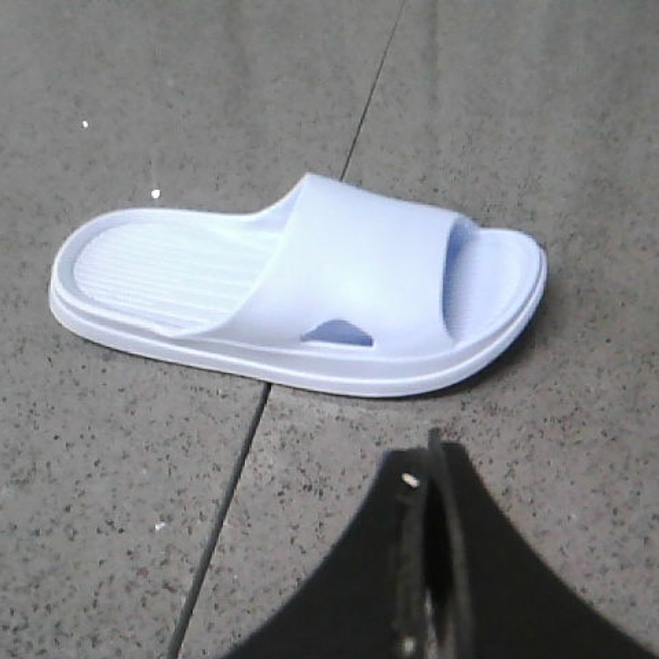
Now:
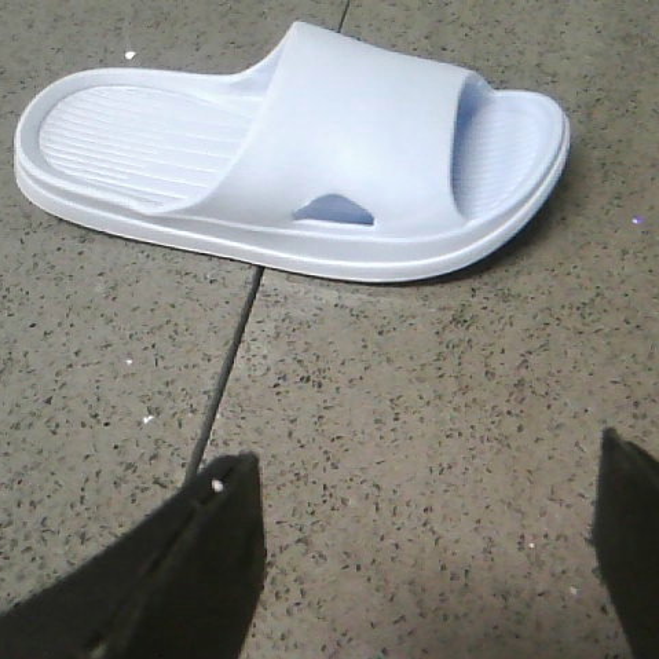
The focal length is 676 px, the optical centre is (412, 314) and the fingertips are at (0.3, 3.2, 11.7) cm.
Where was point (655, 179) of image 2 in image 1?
[625, 305]
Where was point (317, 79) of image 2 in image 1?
[326, 222]
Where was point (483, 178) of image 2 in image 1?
[470, 304]
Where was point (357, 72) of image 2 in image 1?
[360, 216]
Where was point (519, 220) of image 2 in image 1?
[504, 342]
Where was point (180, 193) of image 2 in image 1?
[201, 317]
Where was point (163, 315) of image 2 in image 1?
[177, 428]
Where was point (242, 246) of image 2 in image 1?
[253, 365]
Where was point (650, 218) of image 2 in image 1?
[621, 339]
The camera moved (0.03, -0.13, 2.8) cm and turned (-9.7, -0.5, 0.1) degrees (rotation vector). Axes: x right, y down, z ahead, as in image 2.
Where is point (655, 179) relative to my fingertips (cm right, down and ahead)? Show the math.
Same point in image 1: (625, 305)
Lens distortion: small
With the camera's turn undone = (625, 305) rotated by (9.7, 0.5, -0.1) degrees = (635, 189)
Shift in x = 635 - 655 = -20 px
Pixels from centre = 635 - 412 = 223 px
Depth = (focal length * move right - pixels from centre * move ahead) / shift = (676 * 0.03 - 223 * 2.8) / (-20) = (20.28 - 624.4) / (-20) = -604.12 / (-20) = 30.2 cm
Right of the camera = (x - centre x) * depth / focal length = (655 - 412) * 30.2 / 676 = 10.9 cm
Down from the camera = (y - centre y) * depth / focal length = (179 - 314) * 30.2 / 676 = -6.0 cm
From the fingertips = (right, down, depth) - fingertips = (10.9, -6.0, 30.2) - (0.3, 3.2, 11.7) = (10.6, -9.2, 18.5) cm
Between the fingers? no
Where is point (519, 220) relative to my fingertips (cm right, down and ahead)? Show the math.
Same point in image 1: (504, 342)
Lens distortion: small
With the camera's turn undone = (504, 342) rotated by (9.7, 0.5, -0.1) degrees = (511, 227)
Shift in x = 511 - 519 = -8 px, too small to triangulate
Depth by eye: about 26.7 cm
Right of the camera = (x - centre x) * depth / focal length = (519 - 412) * 26.7 / 676 = 4.2 cm
Down from the camera = (y - centre y) * depth / focal length = (220 - 314) * 26.7 / 676 = -3.7 cm
From the fingertips = (right, down, depth) - fingertips = (4.2, -3.7, 26.7) - (0.3, 3.2, 11.7) = (3.9, -6.9, 15.0) cm
Between the fingers? no
